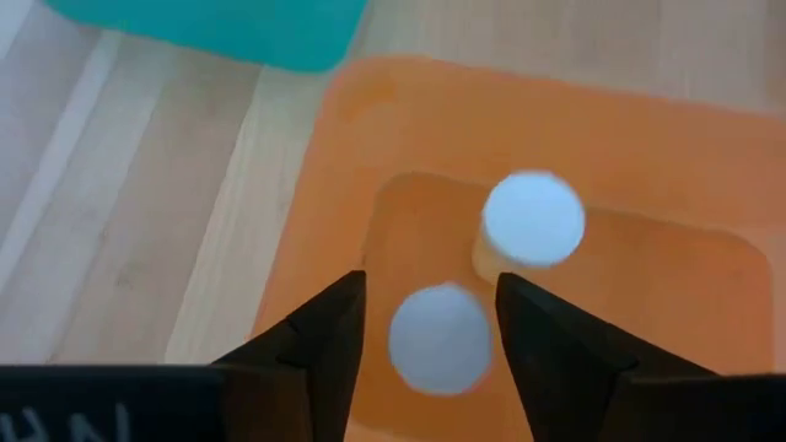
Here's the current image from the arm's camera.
Let's figure out how wide the white cap at x=533, y=210 is.
A: 1.8 in
B: 1.0 in
C: 3.0 in
Answer: B
How far into the scene is the white cap at x=533, y=210, counting from the camera?
A: 4.2 in
B: 7.2 in
C: 2.4 in
Answer: A
